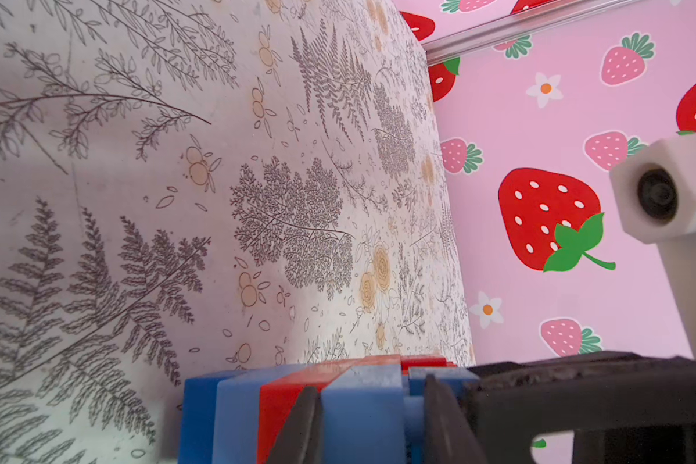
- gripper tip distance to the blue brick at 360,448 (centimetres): 2
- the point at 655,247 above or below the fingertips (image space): above
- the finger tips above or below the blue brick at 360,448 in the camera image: above
